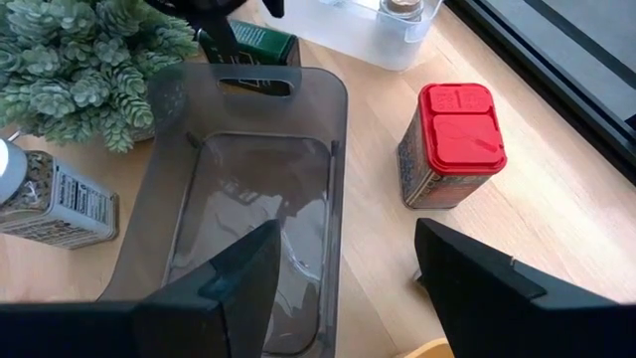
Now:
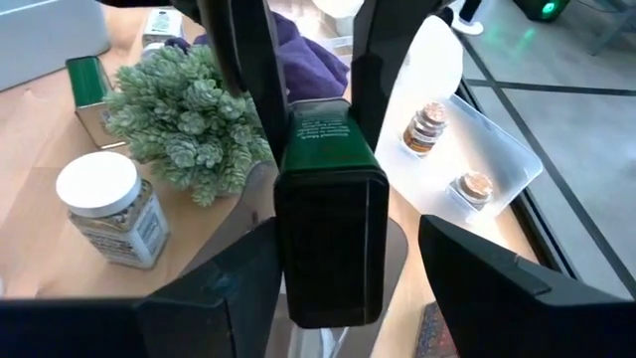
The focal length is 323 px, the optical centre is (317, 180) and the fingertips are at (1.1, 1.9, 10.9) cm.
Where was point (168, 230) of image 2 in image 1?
[110, 192]
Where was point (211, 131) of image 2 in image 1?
[81, 64]
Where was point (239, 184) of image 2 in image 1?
[144, 114]
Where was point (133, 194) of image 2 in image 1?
[19, 169]
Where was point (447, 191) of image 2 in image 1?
[378, 18]
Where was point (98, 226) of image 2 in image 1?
[11, 217]
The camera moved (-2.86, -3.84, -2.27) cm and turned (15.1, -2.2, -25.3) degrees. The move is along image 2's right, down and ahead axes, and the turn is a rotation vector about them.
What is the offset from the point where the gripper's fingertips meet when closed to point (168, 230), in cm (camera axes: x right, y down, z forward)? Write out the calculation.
Same point in image 1: (110, 192)
Lens distortion: small
With the camera's turn undone = (110, 192) rotated by (-15.1, 2.2, 25.3) degrees = (121, 188)
Disparity in x = 121 − 168 = -47 px
Pixels from centre = 121 − 317 = -196 px
Depth = (focal length × move right − pixels from centre × move ahead) / disparity = (323 × (-2.86) − (-196) × (-2.27)) / (-47) = (-923.78 − 444.92) / (-47) = -1368.7 / (-47) = 29.1 cm
Right of the camera = (x − centre x) × depth / focal length = (168 − 317) × 29.1 / 323 = -13.4 cm
Down from the camera = (y − centre y) × depth / focal length = (230 − 180) × 29.1 / 323 = 4.5 cm
From the fingertips = (right, down, depth) − fingertips = (-13.4, 4.5, 29.1) − (1.1, 1.9, 10.9) = (-14.5, 2.6, 18.2) cm
Between the fingers? no
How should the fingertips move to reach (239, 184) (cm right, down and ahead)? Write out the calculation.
Same point in image 1: (144, 114)
Lens distortion: small
With the camera's turn undone = (144, 114) rotated by (-15.1, 2.2, 25.3) degrees = (191, 137)
Disparity in x = 191 − 239 = -48 px
Pixels from centre = 191 − 317 = -126 px
Depth = (focal length × move right − pixels from centre × move ahead) / disparity = (323 × (-2.86) − (-126) × (-2.27)) / (-48) = (-923.78 − 286.02) / (-48) = -1209.8 / (-48) = 25.2 cm
Right of the camera = (x − centre x) × depth / focal length = (239 − 317) × 25.2 / 323 = -6.1 cm
Down from the camera = (y − centre y) × depth / focal length = (184 − 180) × 25.2 / 323 = 0.3 cm
From the fingertips = (right, down, depth) − fingertips = (-6.1, 0.3, 25.2) − (1.1, 1.9, 10.9) = (-7.2, -1.6, 14.3) cm
Between the fingers? no
